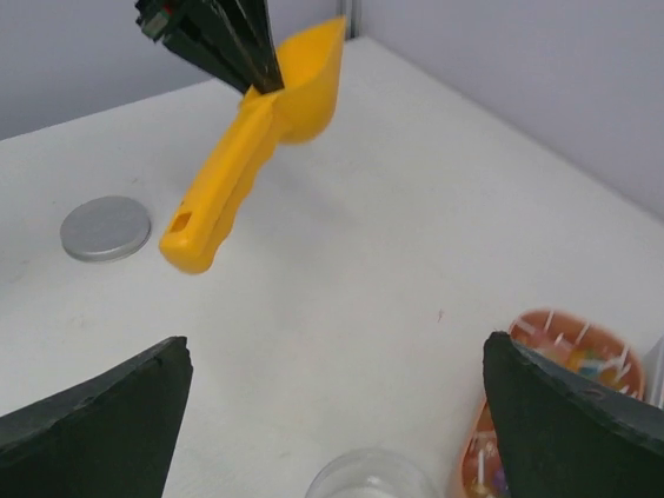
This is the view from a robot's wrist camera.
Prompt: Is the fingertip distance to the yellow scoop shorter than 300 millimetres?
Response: Yes

